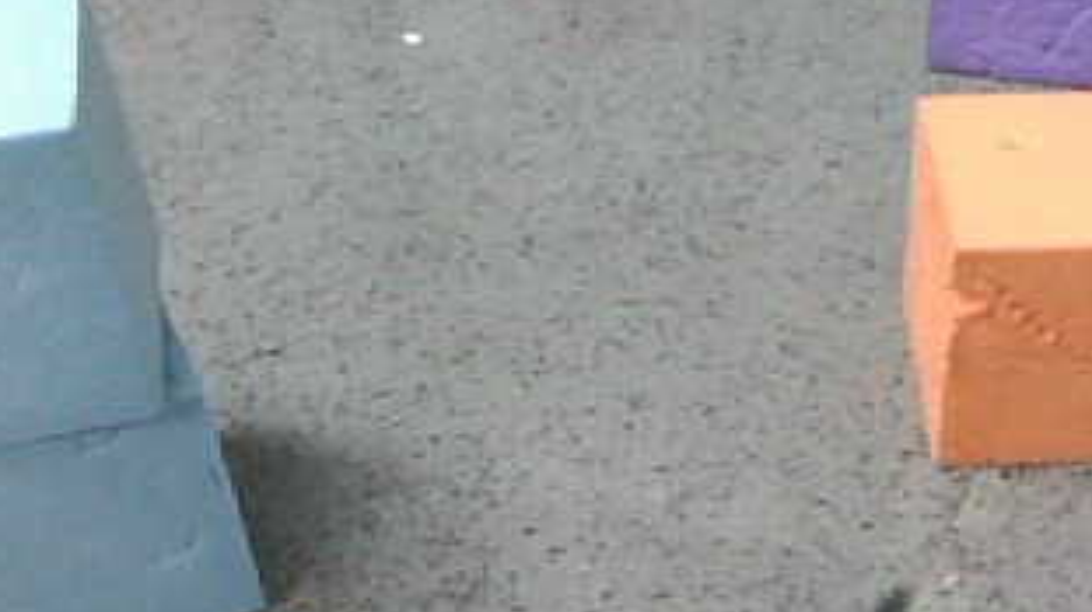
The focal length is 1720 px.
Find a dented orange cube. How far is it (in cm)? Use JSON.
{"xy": [1086, 246], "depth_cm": 34.4}
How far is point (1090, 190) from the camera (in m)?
0.358
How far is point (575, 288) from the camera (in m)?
0.428
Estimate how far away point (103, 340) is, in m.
0.289
